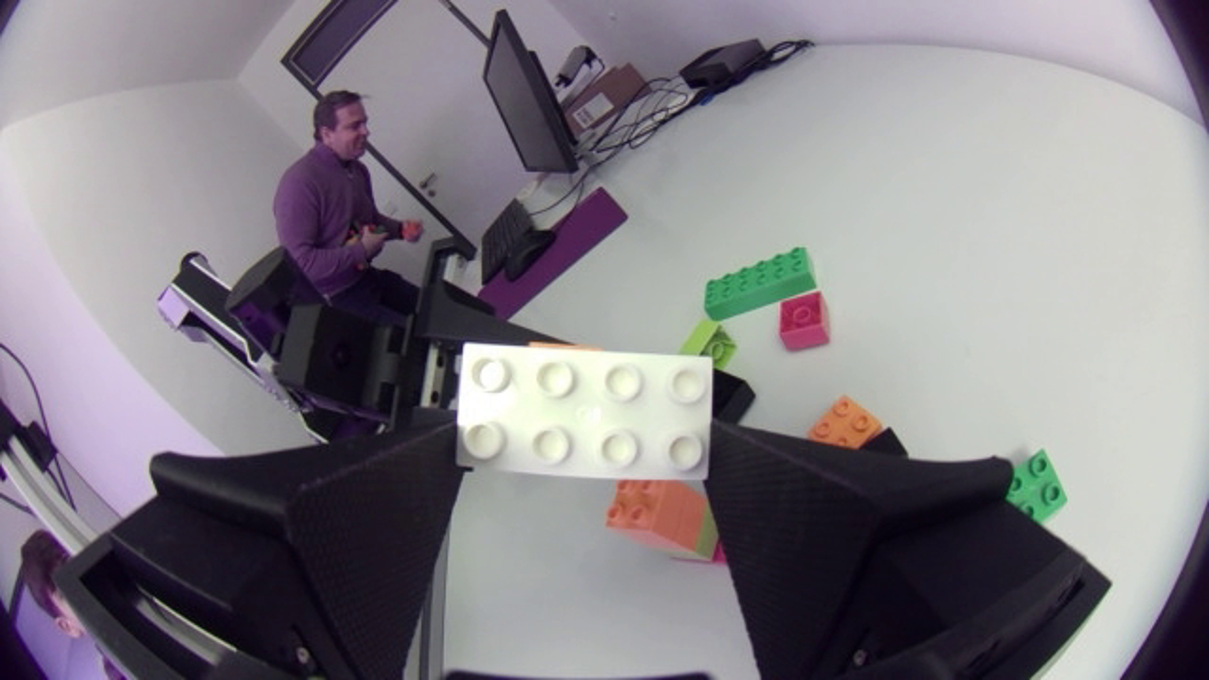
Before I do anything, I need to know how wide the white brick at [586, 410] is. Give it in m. about 0.035 metres
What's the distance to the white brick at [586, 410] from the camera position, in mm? about 113 millimetres
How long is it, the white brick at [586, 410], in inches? about 2.8 inches
